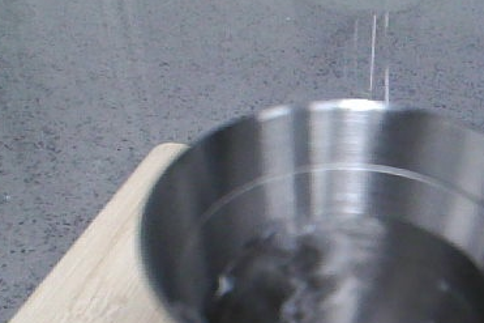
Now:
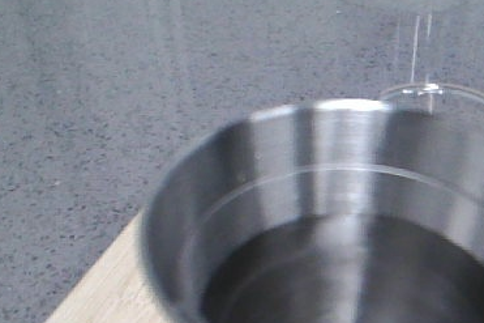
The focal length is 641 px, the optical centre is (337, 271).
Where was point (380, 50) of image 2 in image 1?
[329, 57]
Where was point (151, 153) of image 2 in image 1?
[102, 165]
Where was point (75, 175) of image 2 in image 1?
[25, 189]
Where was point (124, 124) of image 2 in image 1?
[75, 136]
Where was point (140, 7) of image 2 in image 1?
[91, 15]
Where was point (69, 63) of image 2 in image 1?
[19, 74]
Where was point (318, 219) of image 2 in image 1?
moved
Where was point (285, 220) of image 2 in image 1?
moved
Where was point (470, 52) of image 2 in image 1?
[417, 59]
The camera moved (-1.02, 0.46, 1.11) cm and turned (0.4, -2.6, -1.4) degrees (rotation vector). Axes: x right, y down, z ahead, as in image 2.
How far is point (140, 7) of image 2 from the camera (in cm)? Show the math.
Match in image 1: (91, 15)
Lens distortion: small
With the camera's turn undone = (91, 15) rotated by (-0.4, 2.6, 1.4) degrees = (131, 19)
Shift in y = 19 - 7 = 12 px
Pixels from centre = 19 - 271 = -252 px
Depth = (focal length * move down - pixels from centre * move ahead) / shift = (641 * 0.46 - (-252) * 1.11) / 12 = (294.86 - (-279.72)) / 12 = 574.58 / 12 = 47.9 cm
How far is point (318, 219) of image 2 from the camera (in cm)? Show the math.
Match in image 1: it moved, so can't triangulate
Depth by eye ~ 8.8 cm
